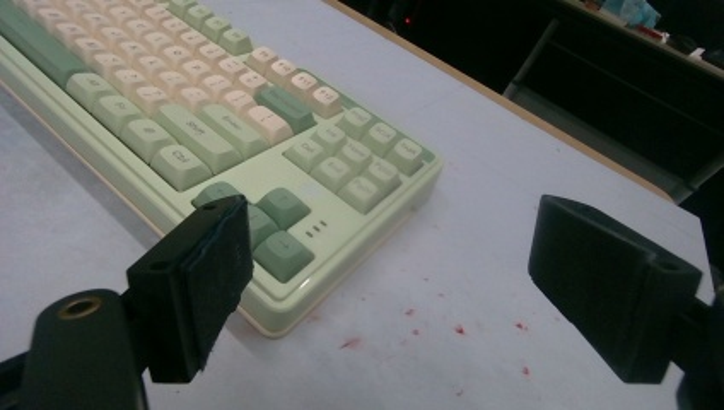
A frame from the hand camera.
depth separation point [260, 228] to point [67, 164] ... 2.7 centimeters.
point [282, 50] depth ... 35.9 centimeters.
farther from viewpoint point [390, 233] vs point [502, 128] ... Point [502, 128].
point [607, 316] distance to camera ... 7.5 centimeters.
